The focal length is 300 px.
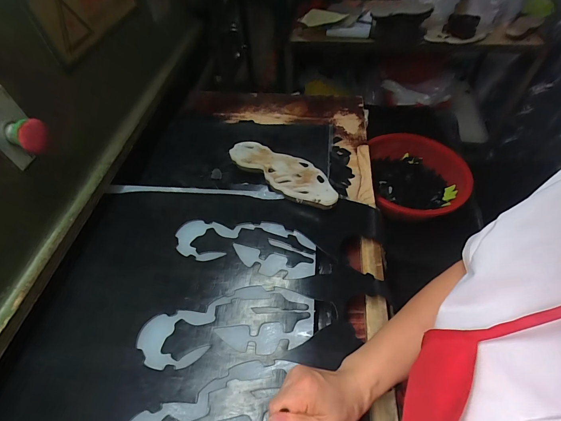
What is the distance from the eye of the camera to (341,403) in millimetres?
301

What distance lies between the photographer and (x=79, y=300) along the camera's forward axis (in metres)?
0.439

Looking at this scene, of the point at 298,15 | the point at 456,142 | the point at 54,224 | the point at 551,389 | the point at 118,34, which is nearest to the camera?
the point at 551,389

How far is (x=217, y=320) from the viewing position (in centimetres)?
42.6

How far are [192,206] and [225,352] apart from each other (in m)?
0.265

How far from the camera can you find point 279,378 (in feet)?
1.245

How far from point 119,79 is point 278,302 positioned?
1.570 feet

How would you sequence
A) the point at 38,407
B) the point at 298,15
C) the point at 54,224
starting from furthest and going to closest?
1. the point at 298,15
2. the point at 54,224
3. the point at 38,407

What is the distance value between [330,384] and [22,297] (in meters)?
0.406

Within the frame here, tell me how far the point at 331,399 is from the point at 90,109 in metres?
0.548

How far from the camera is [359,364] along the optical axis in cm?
33.6

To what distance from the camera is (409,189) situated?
111.2cm

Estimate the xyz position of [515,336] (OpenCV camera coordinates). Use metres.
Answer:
(0.169, 0.091, 0.215)

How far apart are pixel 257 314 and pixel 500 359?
290 millimetres

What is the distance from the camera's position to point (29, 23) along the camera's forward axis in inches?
15.43

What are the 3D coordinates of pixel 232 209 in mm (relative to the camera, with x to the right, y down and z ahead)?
(-88, -1, 547)

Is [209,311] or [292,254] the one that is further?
[292,254]

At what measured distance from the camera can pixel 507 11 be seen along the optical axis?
1.370 meters

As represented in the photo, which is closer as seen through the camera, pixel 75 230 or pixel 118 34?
pixel 75 230

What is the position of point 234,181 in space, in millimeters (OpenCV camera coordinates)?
(-96, -61, 634)

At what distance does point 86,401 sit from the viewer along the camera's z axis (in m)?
0.370

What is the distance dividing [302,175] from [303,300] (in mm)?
240

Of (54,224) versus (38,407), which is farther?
(54,224)
